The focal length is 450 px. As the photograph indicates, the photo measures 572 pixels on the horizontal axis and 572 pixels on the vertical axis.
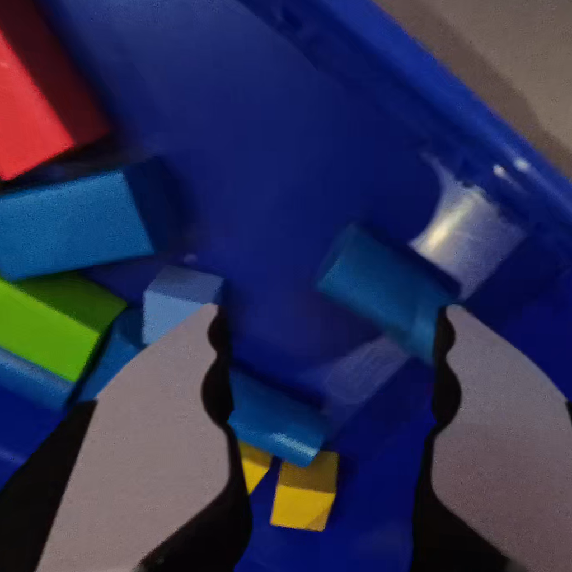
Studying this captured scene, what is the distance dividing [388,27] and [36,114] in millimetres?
125

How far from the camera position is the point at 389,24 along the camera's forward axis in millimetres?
76

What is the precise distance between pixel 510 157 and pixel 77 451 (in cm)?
9.3

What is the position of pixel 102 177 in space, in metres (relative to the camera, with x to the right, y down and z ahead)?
(-0.060, -0.034, 0.165)

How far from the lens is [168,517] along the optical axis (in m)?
0.066

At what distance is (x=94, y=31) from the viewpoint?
0.178 meters

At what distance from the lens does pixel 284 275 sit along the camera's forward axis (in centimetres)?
20.5

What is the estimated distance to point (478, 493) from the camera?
65 mm

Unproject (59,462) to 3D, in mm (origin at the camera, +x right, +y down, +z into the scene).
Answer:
(-38, 31, 78)

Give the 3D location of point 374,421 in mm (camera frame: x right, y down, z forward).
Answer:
(49, 75, 233)

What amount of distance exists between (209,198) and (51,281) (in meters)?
0.074

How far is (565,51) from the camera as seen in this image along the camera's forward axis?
15.6cm

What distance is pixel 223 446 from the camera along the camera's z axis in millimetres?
78

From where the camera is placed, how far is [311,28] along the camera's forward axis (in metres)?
0.114

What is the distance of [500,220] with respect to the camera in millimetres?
181
